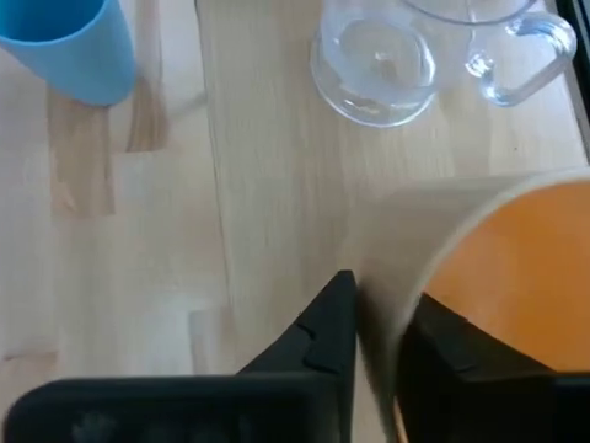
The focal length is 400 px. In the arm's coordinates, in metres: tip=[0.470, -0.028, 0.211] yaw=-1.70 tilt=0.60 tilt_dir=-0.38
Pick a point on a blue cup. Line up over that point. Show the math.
Blue cup: pixel (52, 25)
Going straight down, the gripper lands at: (377, 288)
Gap right in the picture ≈ -0.184 m
Gap up in the picture ≈ 0.183 m
Picture right, in the arm's axes = (cos(yaw), sin(yaw)) = (cos(-1.70), sin(-1.70)) = (-0.129, -0.992)
Picture up, in the arm's axes = (-sin(yaw), cos(yaw)) = (0.992, -0.129)
Move = gap right · picture right + gap up · picture up = -0.184 · (-0.129, -0.992) + 0.183 · (0.992, -0.129) = (0.205, 0.159) m
Goal = tip + move = (0.470, -0.028) + (0.205, 0.159) = (0.675, 0.131) m
Distance to move = √(0.205² + 0.159²) = 0.259 m
Already lined up (within 0.02 m)? 0.259 ≥ 0.02, so no
